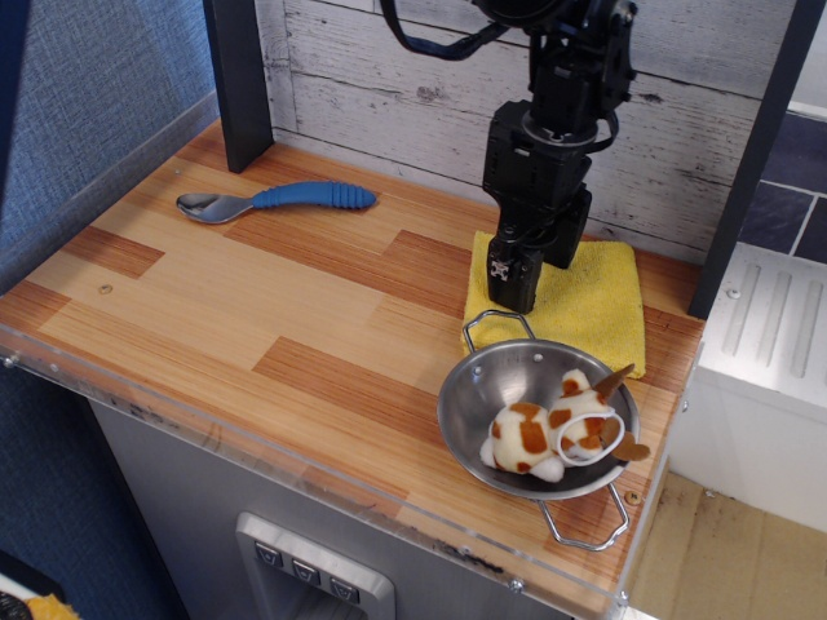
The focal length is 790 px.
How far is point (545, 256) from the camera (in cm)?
51.0
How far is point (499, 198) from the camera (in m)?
0.445
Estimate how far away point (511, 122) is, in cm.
42.2
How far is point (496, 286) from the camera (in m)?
0.467
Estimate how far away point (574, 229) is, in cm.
48.5
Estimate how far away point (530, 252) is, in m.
0.432
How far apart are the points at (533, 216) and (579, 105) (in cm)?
6.6
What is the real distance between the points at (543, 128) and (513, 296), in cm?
10.1
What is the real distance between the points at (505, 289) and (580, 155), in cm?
8.8
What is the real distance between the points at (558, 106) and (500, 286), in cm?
11.3
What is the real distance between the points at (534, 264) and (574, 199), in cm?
6.9
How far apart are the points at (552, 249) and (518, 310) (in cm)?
6.3
